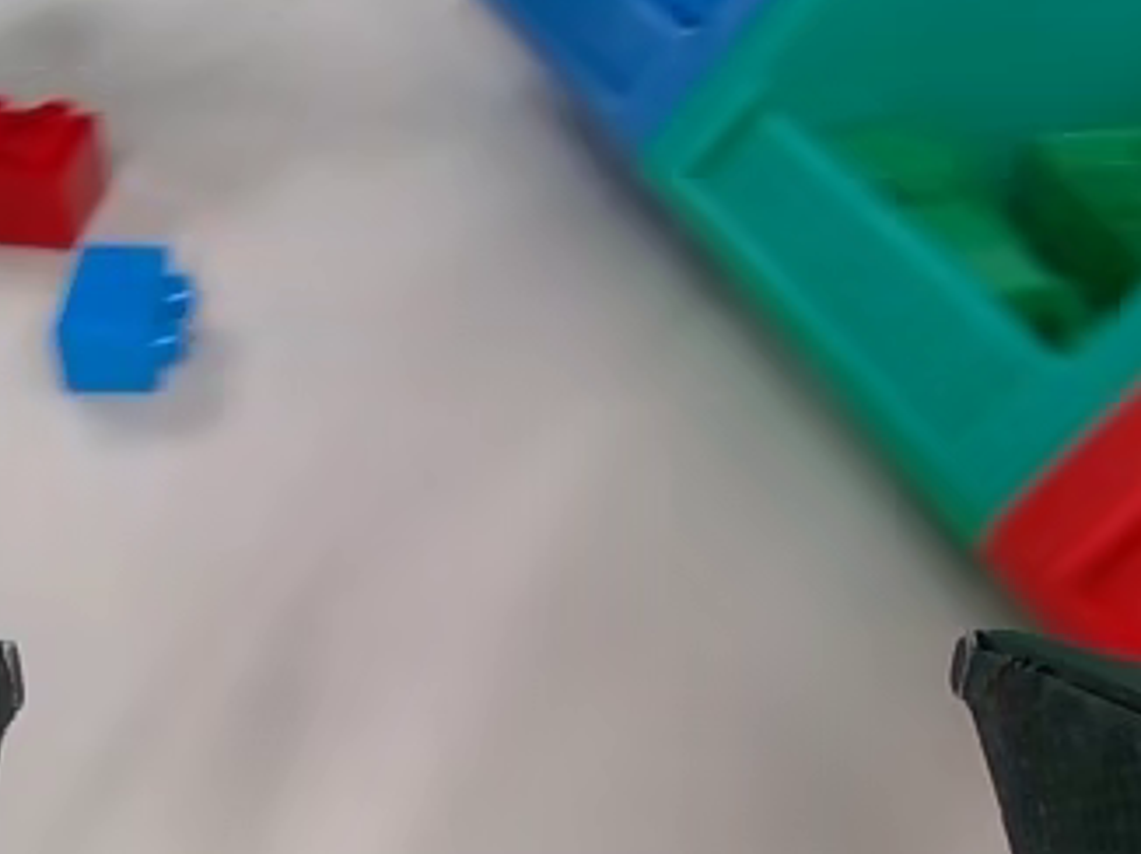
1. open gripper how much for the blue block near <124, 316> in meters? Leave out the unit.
0.025
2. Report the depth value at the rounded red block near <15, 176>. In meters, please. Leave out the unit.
0.294
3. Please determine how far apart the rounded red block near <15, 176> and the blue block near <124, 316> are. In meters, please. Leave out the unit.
0.054
